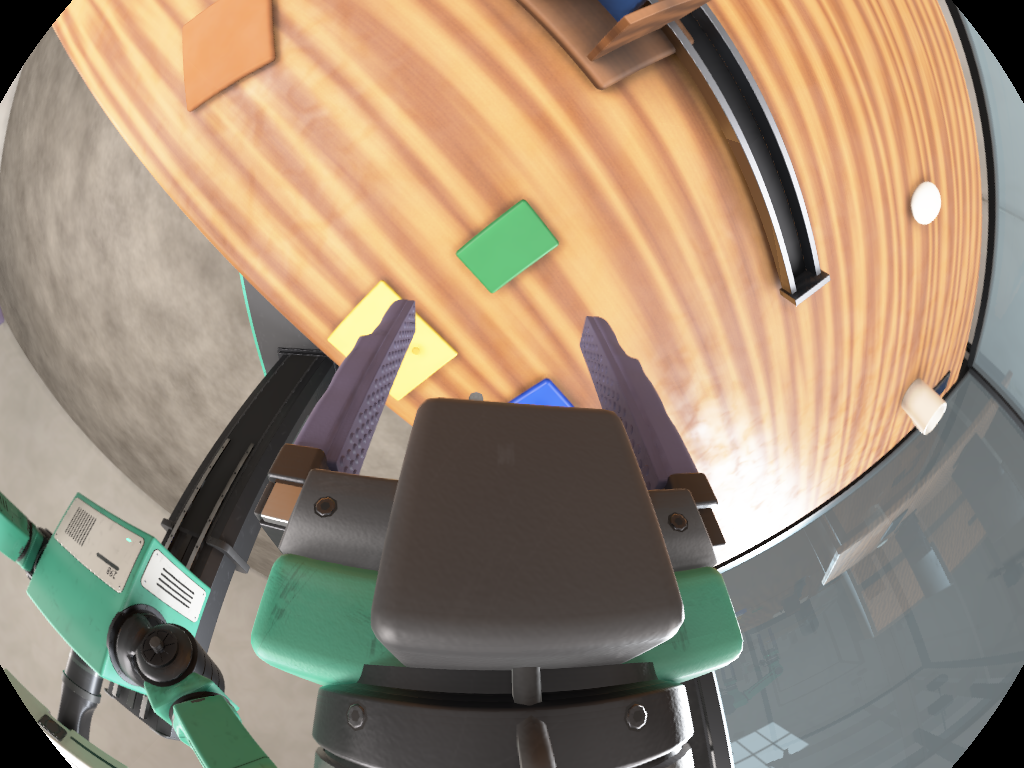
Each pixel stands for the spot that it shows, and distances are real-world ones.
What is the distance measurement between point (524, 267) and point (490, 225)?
1.75 inches

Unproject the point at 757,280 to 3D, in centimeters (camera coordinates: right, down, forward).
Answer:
(25.0, -10.5, 28.7)

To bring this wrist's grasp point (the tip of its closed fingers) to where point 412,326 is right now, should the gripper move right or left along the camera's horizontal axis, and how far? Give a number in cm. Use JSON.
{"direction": "left", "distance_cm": 4.0}

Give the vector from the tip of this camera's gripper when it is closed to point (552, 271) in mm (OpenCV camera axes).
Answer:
(40, -66, 121)

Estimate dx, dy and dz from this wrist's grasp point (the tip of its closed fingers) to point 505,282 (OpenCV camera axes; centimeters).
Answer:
(0.0, -5.5, 11.8)

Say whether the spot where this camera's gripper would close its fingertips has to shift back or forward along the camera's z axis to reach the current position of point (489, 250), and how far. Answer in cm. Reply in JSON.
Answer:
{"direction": "forward", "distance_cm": 10.1}

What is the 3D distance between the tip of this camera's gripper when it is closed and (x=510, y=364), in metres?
0.175

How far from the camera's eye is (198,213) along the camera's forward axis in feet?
0.725

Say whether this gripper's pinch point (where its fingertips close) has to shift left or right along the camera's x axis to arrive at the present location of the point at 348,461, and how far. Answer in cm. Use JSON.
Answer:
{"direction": "left", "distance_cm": 3.8}

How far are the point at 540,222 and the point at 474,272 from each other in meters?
0.067

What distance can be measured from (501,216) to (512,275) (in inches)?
1.98

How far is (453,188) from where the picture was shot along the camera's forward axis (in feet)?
0.796

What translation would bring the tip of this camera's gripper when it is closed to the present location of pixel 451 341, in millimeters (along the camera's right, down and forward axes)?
(-51, -10, 158)

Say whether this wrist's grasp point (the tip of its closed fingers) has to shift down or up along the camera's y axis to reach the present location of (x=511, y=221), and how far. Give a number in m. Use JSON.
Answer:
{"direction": "up", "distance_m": 0.097}

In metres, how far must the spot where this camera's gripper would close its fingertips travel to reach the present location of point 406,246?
0.157

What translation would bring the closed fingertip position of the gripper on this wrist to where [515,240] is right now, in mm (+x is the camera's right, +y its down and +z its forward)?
(9, -84, 97)

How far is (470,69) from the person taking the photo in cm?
18.5

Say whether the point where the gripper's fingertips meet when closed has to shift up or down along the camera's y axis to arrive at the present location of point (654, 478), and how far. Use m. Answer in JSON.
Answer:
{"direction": "down", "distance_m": 0.055}

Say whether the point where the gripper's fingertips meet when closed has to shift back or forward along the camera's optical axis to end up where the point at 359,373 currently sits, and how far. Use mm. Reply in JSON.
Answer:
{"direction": "back", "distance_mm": 61}

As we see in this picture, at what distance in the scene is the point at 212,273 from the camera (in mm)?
958
